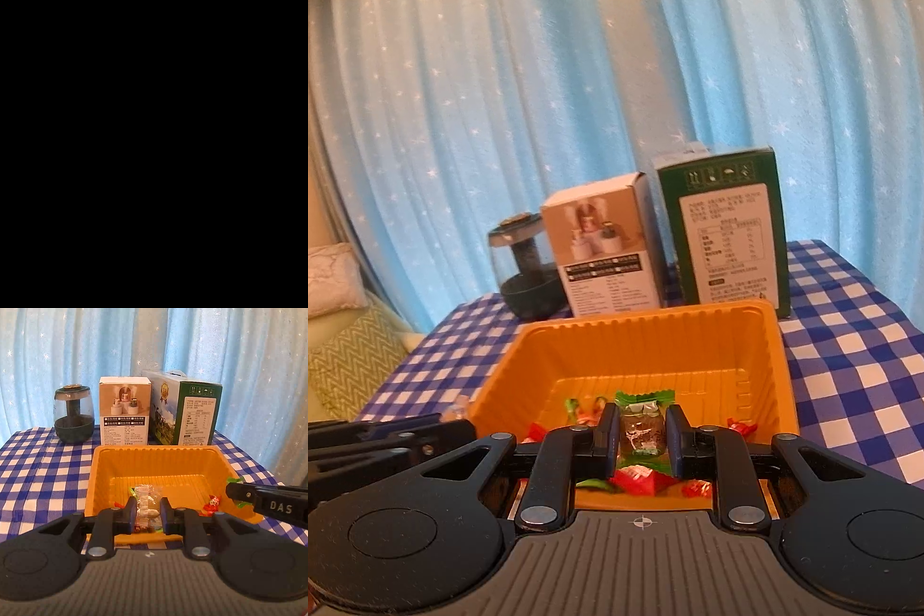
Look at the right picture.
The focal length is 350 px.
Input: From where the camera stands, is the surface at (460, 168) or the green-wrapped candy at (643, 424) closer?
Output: green-wrapped candy at (643, 424)
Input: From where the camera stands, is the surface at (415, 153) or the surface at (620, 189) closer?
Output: surface at (620, 189)
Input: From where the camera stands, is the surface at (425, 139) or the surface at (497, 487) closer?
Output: surface at (497, 487)
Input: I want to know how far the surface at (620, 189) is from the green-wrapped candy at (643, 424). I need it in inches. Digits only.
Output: 14.3
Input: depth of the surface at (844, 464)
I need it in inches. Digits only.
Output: 2.5
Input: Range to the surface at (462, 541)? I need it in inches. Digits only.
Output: 1.8
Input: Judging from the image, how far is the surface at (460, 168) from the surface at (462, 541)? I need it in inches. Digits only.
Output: 39.7
